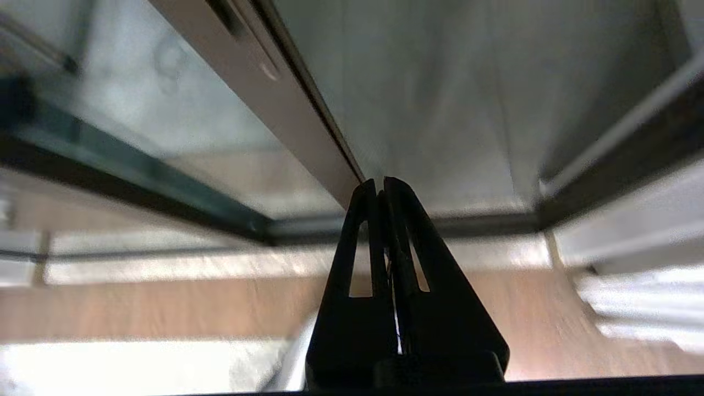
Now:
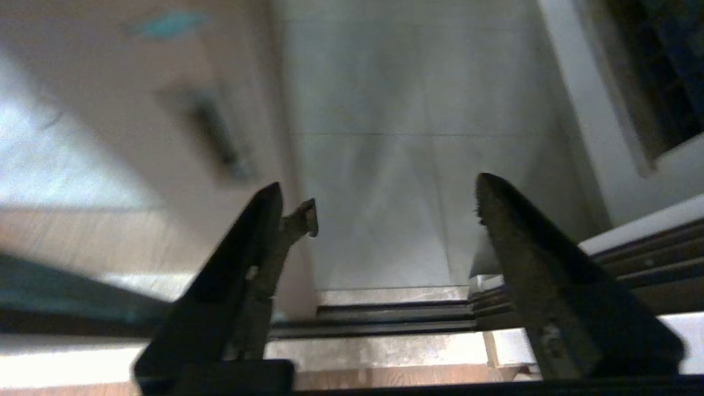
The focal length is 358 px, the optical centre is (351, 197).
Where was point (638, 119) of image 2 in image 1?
out of view
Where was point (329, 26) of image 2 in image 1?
out of view
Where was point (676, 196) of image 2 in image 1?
out of view
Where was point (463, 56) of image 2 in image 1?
out of view
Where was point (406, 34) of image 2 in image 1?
out of view
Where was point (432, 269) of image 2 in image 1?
[495, 180]
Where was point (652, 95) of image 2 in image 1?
out of view
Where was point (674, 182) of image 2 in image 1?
out of view
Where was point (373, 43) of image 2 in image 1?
out of view
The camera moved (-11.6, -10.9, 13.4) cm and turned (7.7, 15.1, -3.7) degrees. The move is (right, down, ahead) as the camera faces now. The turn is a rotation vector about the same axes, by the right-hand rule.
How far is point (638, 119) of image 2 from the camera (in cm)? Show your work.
Same point in image 1: out of view, so can't triangulate
Estimated depth ≈ 115.8 cm
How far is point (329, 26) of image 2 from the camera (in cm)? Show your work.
Same point in image 1: out of view, so can't triangulate
Estimated depth ≈ 155.2 cm
